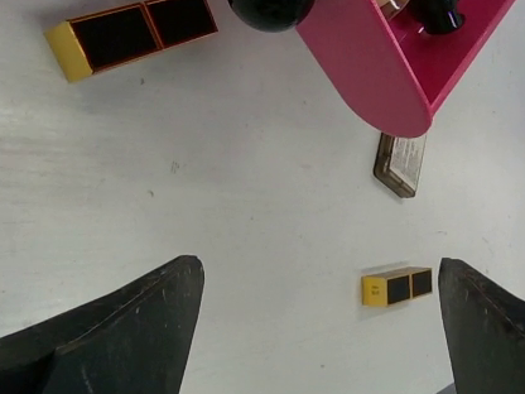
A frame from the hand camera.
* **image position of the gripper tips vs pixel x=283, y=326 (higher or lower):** higher
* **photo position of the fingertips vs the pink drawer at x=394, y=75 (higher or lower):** lower
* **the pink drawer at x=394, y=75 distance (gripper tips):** 8 cm
